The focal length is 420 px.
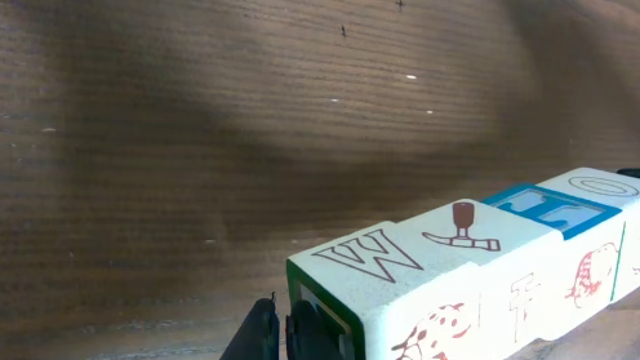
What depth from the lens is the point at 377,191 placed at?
16.9 centimetres

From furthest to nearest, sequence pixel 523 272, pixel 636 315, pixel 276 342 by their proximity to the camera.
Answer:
pixel 636 315 > pixel 523 272 > pixel 276 342

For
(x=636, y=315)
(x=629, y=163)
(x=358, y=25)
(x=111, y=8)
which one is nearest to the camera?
(x=111, y=8)

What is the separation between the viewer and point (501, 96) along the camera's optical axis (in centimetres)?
21.8

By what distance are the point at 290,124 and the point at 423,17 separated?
0.092m

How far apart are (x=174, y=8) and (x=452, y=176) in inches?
5.23

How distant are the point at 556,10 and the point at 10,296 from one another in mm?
299

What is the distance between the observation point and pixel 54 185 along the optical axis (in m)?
0.112

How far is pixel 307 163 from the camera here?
0.155 metres

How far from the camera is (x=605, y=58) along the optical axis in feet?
0.906

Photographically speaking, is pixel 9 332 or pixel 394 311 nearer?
pixel 394 311

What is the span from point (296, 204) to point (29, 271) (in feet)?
0.274

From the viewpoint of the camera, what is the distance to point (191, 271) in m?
0.128

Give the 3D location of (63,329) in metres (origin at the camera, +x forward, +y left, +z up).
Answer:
(0.109, 0.070, -0.041)

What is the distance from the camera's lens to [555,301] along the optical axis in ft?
0.369

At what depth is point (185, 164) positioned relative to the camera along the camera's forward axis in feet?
0.432

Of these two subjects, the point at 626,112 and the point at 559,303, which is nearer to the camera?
the point at 559,303

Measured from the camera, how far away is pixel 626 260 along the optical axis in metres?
0.127

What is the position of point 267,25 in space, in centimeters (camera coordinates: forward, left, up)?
(15.4, 2.0, 5.8)

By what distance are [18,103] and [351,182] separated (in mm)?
112

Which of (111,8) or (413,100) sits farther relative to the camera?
(413,100)

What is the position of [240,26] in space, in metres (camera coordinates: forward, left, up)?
(0.149, 0.029, 0.055)

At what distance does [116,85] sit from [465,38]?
164mm
